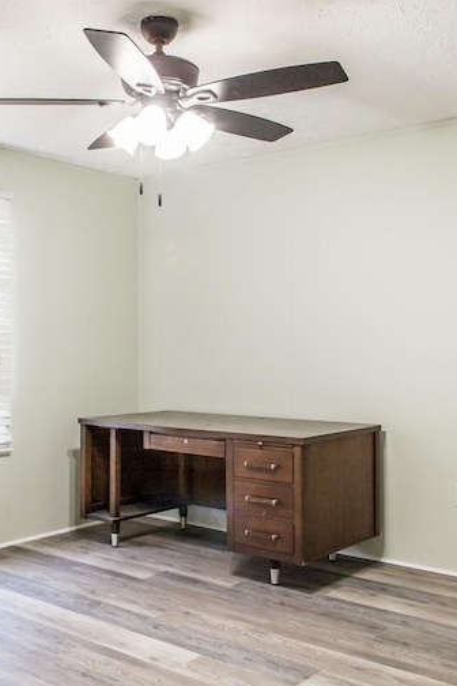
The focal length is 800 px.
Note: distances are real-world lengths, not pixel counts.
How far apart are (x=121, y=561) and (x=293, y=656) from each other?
59.3 inches

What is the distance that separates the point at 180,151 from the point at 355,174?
177 cm

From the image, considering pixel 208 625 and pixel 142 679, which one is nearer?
pixel 142 679

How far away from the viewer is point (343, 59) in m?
3.20

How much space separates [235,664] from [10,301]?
2518 mm

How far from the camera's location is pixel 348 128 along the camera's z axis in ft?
13.8

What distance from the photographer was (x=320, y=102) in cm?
374

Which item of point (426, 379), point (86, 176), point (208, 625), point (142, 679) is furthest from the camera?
point (86, 176)

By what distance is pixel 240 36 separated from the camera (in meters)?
2.94

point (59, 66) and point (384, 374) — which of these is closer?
point (59, 66)

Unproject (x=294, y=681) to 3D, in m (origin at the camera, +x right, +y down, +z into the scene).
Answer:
(0.23, 1.18, 2.83)

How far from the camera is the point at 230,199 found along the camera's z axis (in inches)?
194

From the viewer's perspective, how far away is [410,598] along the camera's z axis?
373cm

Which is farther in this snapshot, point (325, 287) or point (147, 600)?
point (325, 287)

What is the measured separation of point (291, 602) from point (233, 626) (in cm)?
41

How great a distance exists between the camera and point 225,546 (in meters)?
4.64

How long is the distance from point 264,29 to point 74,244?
2423mm

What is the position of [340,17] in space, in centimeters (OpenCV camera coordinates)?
(39, -114, 280)

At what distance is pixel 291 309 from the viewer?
4.68 metres

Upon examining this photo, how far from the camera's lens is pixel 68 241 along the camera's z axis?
4.95 metres

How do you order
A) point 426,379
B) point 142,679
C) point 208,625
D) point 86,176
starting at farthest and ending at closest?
point 86,176, point 426,379, point 208,625, point 142,679

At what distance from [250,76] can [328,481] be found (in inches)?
80.5

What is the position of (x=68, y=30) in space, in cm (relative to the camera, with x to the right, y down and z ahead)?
(-58, -114, 288)
